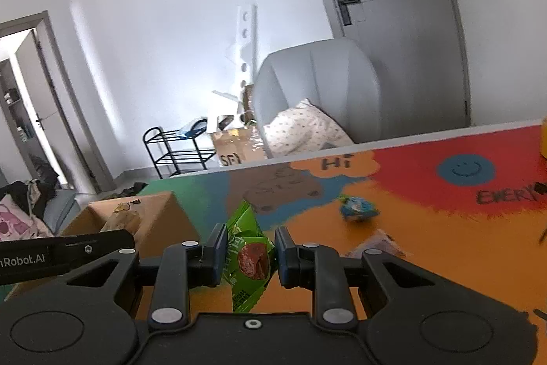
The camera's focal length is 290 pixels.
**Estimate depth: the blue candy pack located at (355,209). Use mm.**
Approximately 320 millimeters.

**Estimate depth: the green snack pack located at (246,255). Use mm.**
Approximately 120 millimeters.

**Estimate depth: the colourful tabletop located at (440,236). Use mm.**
Approximately 264 millimeters.

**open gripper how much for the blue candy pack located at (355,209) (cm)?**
Approximately 2.9 centimeters.

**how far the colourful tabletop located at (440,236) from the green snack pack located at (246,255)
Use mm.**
Approximately 255 millimeters.

